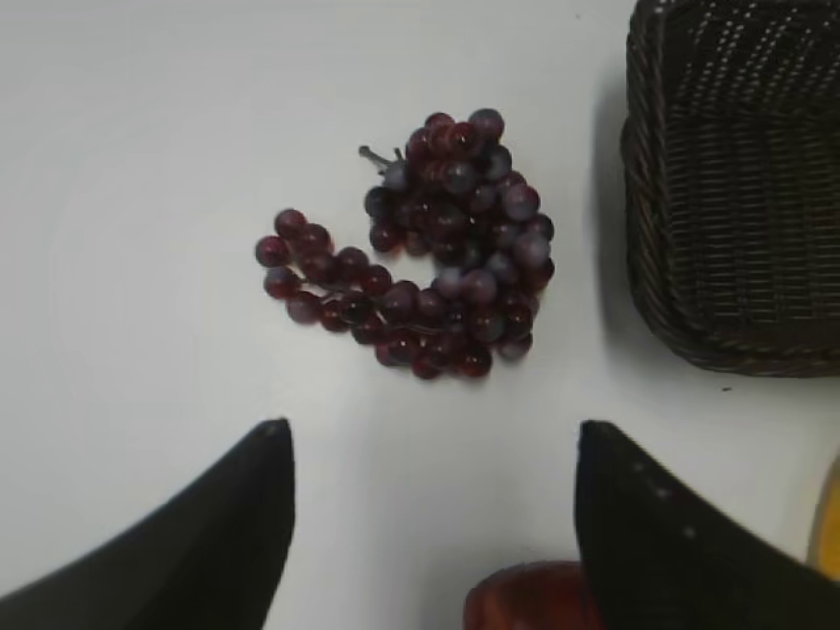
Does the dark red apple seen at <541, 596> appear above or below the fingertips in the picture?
The dark red apple seen at <541, 596> appears below the fingertips in the picture.
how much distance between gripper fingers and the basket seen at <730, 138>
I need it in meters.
About 0.30 meters straight-line.
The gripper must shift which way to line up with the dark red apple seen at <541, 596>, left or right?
Right, that's it.
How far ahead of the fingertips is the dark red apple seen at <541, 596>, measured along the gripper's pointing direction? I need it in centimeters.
11 centimeters or so.
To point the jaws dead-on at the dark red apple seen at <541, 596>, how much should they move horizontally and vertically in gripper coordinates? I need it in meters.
The gripper should go 0.05 meters to the right and 0.14 meters down.
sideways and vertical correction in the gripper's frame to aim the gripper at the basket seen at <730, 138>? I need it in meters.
The in-plane displacement from the gripper axis to the basket seen at <730, 138> amounts to 0.16 meters to the right and 0.03 meters up.
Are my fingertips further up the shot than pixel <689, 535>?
Yes.
